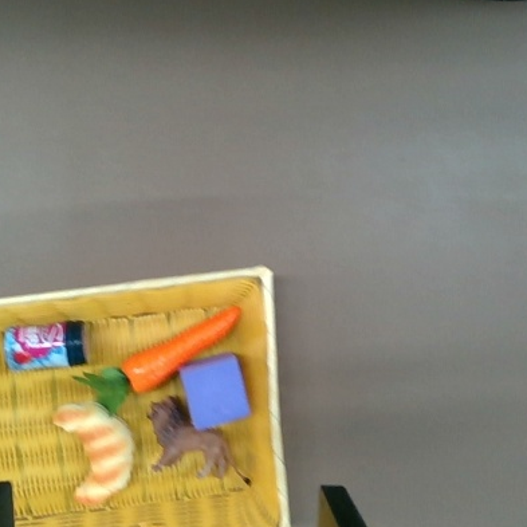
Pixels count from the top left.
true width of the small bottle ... 4.2 cm
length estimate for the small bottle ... 8.2 cm
